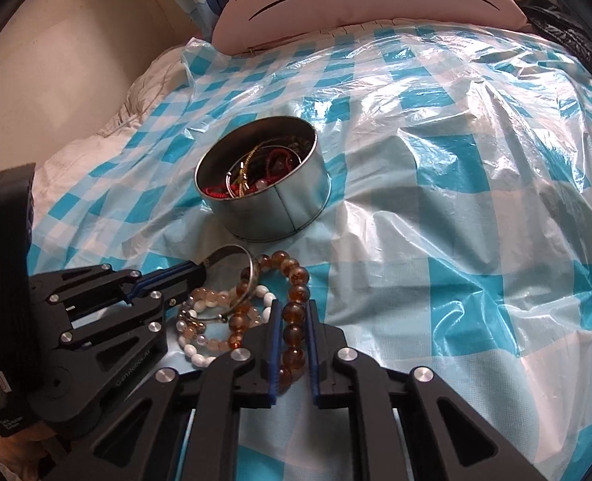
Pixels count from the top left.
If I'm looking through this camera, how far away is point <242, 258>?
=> The depth at point <242, 258> is 6.7 in.
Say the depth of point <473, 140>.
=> The camera is separated from point <473, 140> by 5.5 in.
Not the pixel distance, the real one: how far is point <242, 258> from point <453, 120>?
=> Measured point to point, point <242, 258> and point <453, 120> are 8.0 in apart.
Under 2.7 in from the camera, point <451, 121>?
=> no
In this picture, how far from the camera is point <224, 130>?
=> The z-distance from the camera to point <224, 130> is 11.5 in.
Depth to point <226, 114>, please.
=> Point <226, 114> has a depth from the camera of 13.6 in.
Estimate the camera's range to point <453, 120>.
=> Along the camera's viewing axis, point <453, 120> is 6.0 in out.
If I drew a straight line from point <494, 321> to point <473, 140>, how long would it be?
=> The estimated distance from point <473, 140> to point <494, 321> is 5.3 in.
